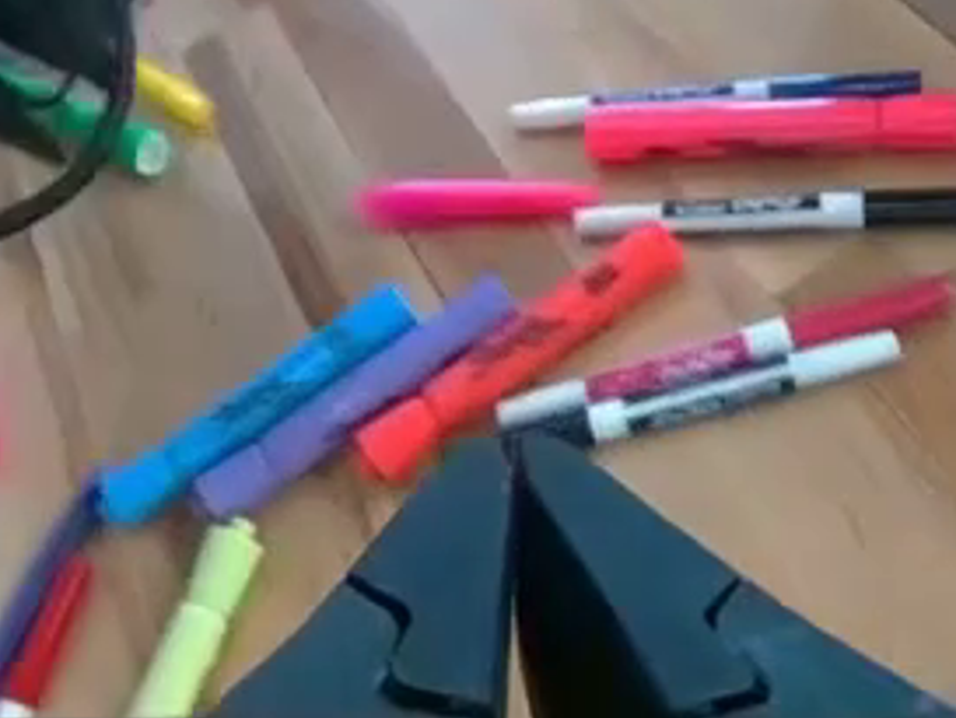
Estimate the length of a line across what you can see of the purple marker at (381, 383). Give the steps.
Physical span ≈ 11.8 cm
Edges: (205, 507), (509, 294)
Span in the image = √((509 - 205)² + (507 - 294)²) = 371 px
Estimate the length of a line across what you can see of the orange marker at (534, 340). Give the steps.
Physical span ≈ 11.8 cm
Edges: (369, 465), (674, 236)
Span in the image = √((674 - 369)² + (465 - 236)²) = 381 px
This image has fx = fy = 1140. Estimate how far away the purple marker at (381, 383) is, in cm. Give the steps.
Depth = focal length · physical span / span in the image = 1140 · 11.8 / 371 = 36.3 cm
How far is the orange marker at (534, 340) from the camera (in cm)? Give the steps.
Depth = focal length · physical span / span in the image = 1140 · 11.8 / 381 = 35.3 cm
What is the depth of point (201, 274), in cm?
42.9
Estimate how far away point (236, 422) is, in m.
0.370
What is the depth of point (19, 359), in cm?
43.6
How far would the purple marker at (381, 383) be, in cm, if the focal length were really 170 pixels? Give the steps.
Depth = focal length · physical span / span in the image = 170 · 11.8 / 371 = 5.4 cm
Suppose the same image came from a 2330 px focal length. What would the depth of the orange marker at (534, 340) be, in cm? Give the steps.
Depth = focal length · physical span / span in the image = 2330 · 11.8 / 381 = 72.2 cm
